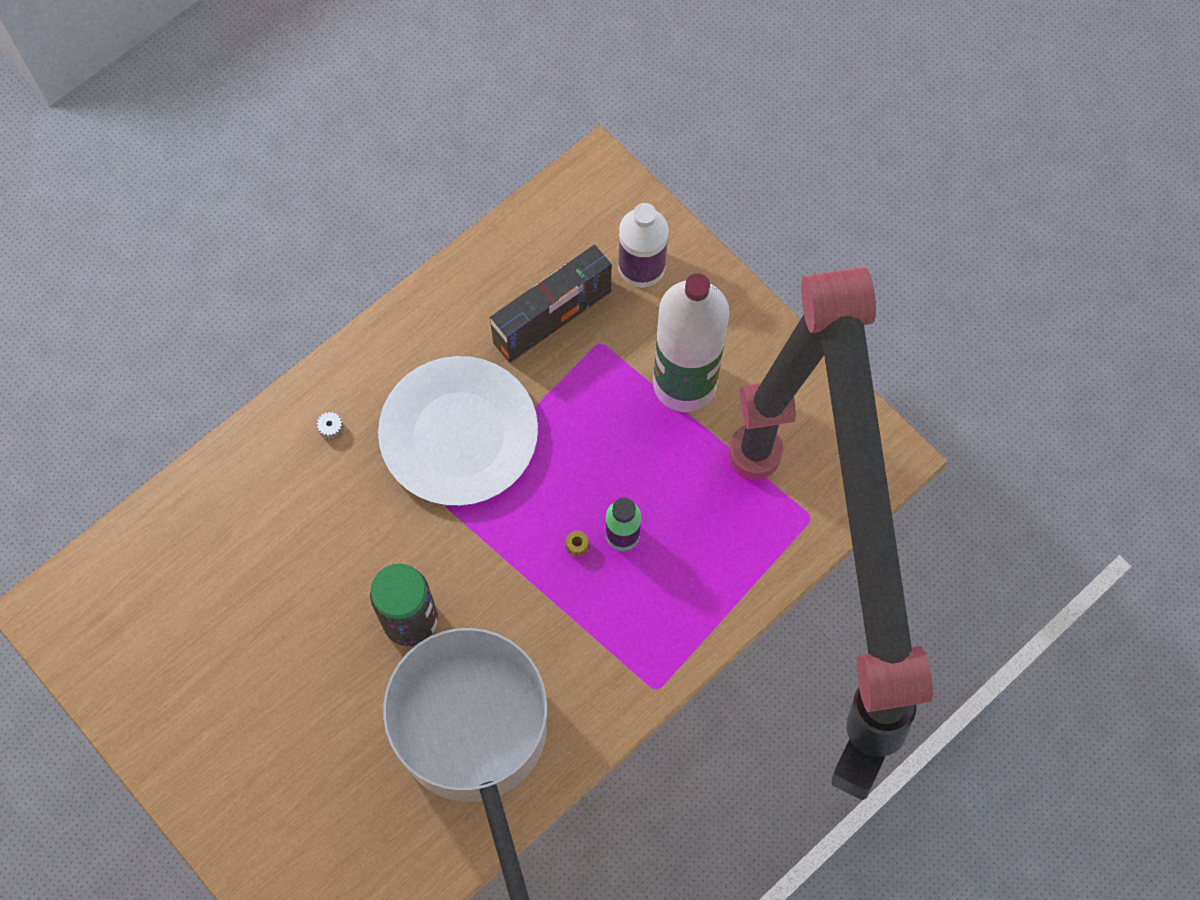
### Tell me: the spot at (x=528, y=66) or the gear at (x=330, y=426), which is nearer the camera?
gear at (x=330, y=426)

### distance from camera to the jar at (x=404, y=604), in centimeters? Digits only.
210

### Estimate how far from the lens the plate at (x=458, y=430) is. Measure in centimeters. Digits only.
233

